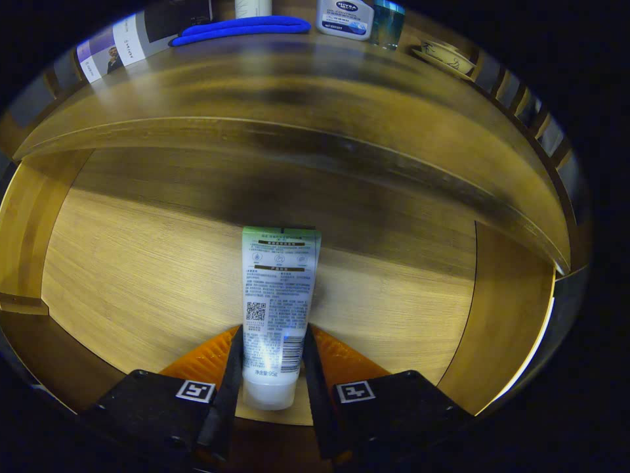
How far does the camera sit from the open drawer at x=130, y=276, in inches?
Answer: Its depth is about 4.8 inches.
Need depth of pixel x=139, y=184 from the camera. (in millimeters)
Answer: Roughly 125 millimeters.
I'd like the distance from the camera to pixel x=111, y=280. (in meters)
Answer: 0.119 meters or so.
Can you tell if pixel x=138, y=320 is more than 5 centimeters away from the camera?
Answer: yes
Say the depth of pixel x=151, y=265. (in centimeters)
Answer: That's 12.6 centimeters.
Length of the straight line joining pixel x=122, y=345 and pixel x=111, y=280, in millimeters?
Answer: Around 72 millimeters.
